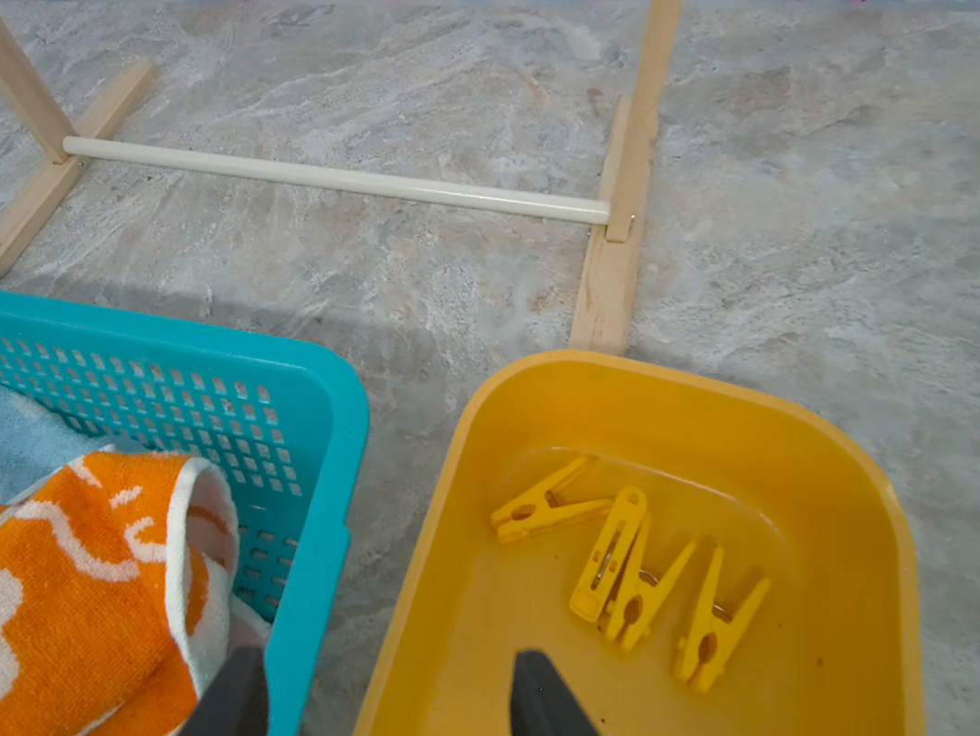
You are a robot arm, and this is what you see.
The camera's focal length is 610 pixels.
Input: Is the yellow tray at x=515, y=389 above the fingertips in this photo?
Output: Yes.
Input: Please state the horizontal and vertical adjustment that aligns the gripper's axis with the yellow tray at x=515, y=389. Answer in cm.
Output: Right: 4.9 cm, down: 6.1 cm.
